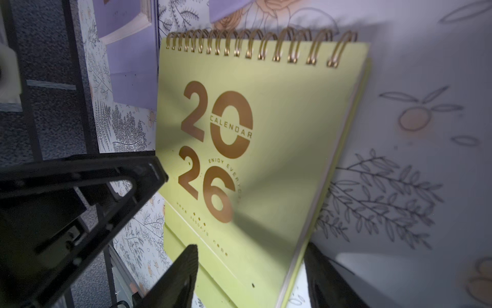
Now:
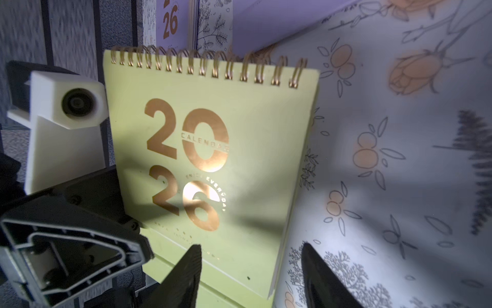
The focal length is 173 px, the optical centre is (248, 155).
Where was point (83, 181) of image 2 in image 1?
moved
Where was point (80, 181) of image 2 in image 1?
moved
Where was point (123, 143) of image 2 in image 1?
moved
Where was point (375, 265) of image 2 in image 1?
out of view
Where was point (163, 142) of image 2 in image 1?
moved
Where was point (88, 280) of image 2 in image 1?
moved
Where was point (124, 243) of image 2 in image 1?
moved
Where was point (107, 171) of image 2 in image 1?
moved
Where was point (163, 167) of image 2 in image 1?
moved
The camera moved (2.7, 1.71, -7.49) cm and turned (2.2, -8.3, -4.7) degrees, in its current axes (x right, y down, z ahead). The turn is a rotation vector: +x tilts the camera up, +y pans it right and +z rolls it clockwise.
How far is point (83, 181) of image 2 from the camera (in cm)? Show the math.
Match in image 1: it moved, so can't triangulate
Depth by eye ~ 13.5 cm
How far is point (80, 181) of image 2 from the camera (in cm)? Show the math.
Match in image 1: it moved, so can't triangulate
Depth by eye ~ 13.3 cm
